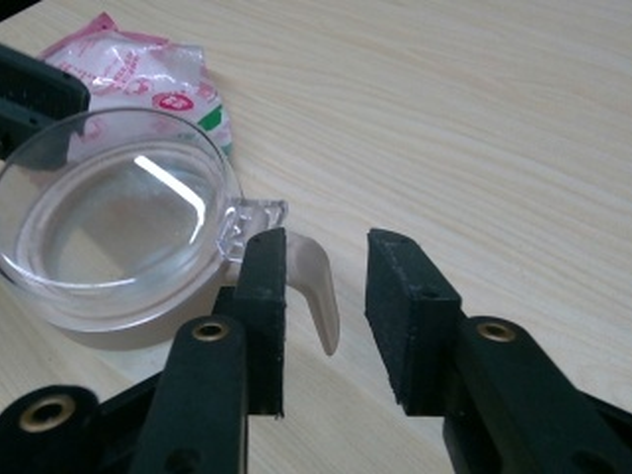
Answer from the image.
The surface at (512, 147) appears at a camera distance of 277 mm.
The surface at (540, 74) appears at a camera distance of 318 mm.
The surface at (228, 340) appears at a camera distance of 65 mm.
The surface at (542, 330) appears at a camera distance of 209 mm.
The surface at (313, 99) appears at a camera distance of 317 mm.
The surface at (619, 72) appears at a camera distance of 313 mm.
